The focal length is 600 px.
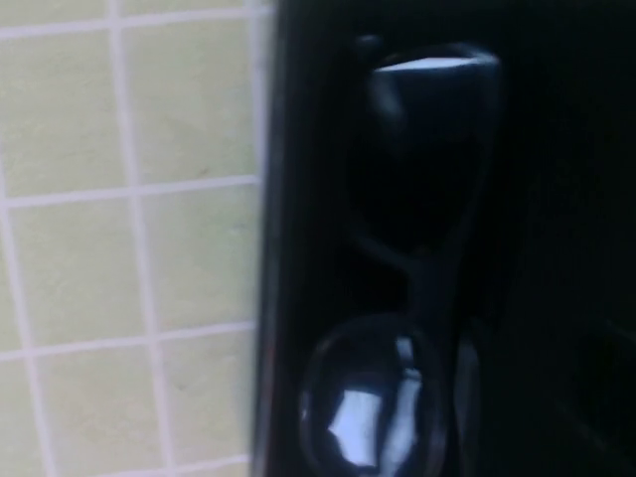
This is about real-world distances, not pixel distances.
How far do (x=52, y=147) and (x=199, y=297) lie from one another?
6.1 centimetres

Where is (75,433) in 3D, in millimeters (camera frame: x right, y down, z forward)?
(-78, 59, 197)

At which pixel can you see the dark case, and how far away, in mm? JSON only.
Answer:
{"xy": [284, 198], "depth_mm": 176}

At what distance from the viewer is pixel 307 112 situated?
16.8cm

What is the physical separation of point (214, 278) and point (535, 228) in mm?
98

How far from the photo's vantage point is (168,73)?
172 mm

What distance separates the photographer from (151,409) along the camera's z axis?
197 mm

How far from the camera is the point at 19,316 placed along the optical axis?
0.612 feet

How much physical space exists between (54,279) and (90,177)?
0.034 meters

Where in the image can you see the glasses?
[421,268]

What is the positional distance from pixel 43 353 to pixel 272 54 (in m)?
0.116

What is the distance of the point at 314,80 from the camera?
165 millimetres

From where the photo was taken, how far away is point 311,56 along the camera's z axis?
0.163 metres

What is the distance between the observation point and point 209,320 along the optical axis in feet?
0.626

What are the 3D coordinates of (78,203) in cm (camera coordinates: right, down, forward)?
(-7.1, -1.4, 18.0)

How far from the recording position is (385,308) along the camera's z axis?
180 mm
